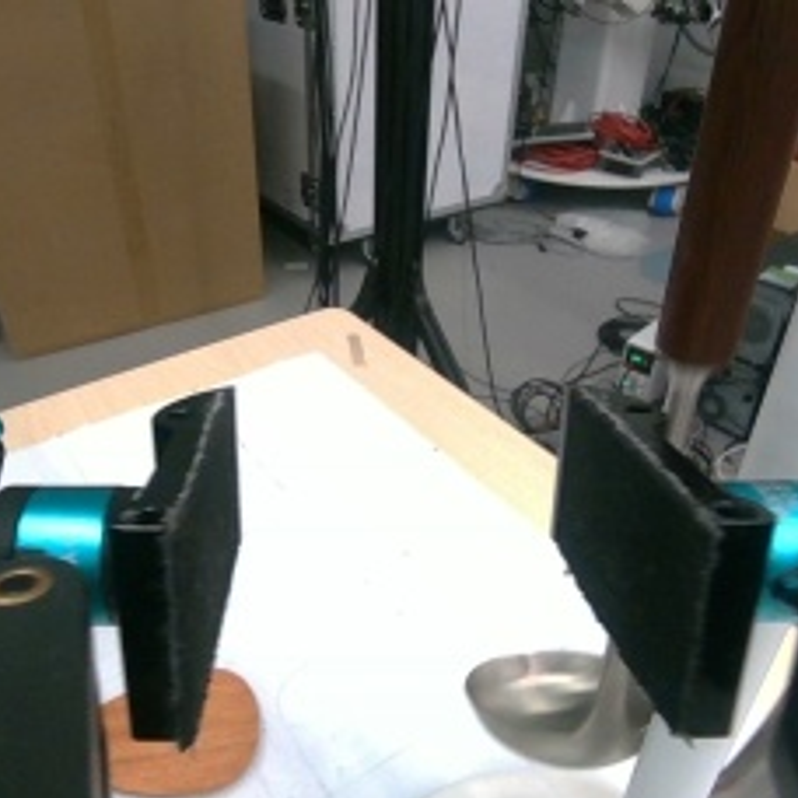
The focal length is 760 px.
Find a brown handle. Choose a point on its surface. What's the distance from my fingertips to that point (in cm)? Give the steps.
Where the fingertips would meet: pixel (382, 462), depth ≈ 11.2 cm
Brown handle: pixel (771, 36), depth ≈ 12.7 cm
Forward = object depth - fingertip depth = 12.7 - 11.2 = 1.5 cm
Right of the fingertips ≈ 6.7 cm
Down from the fingertips ≈ -7.1 cm
Distance = √(forward² + right² + down²) = √(1.5² + 6.7² + (-7.1)²) = 9.9 cm
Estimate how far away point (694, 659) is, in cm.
7.2
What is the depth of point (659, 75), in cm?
322.2
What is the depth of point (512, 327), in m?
2.193
